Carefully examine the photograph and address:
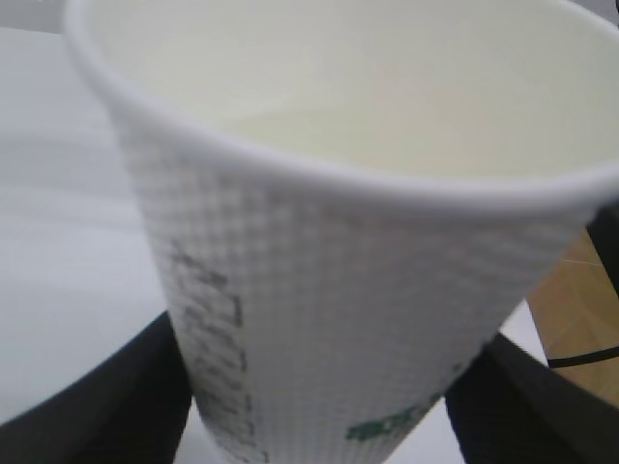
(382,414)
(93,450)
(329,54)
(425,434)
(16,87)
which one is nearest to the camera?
(93,450)

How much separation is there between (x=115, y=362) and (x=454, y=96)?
0.311 ft

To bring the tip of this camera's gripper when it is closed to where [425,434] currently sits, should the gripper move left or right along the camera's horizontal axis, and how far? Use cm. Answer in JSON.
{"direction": "right", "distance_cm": 5.4}

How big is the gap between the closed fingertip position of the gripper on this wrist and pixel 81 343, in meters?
0.17

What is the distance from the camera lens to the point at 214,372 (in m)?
0.09

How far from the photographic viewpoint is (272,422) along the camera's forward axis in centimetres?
9.2

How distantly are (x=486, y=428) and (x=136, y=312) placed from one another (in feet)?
0.71

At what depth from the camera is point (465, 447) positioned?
10.4cm

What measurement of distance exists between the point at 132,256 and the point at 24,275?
0.06 m

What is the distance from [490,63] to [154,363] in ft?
0.31

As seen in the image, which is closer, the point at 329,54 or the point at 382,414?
the point at 382,414

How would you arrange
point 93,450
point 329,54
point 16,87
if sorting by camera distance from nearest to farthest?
point 93,450
point 329,54
point 16,87

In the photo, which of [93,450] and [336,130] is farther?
[336,130]

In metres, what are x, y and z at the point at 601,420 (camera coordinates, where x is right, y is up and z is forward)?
(0.043, -0.030, 0.071)

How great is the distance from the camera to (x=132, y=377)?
0.279ft

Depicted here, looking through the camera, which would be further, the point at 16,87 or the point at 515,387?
the point at 16,87

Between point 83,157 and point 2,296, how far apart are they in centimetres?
14.3

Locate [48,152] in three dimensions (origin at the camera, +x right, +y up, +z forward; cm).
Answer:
(-20.4, 5.0, 37.6)

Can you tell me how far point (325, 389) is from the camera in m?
0.08

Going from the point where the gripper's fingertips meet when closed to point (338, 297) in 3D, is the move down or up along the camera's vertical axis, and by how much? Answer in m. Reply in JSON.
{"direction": "up", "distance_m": 0.024}

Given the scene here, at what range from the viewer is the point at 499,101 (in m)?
0.11

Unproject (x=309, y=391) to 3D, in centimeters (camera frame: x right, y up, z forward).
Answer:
(0.0, -3.0, 8.2)

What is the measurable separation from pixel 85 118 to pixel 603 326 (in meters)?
1.26

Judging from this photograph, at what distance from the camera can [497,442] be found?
88mm

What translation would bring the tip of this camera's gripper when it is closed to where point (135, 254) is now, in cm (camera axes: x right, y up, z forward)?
(-11.1, 1.1, 17.9)

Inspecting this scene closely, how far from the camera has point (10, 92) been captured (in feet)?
1.46

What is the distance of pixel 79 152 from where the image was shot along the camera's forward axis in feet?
1.25
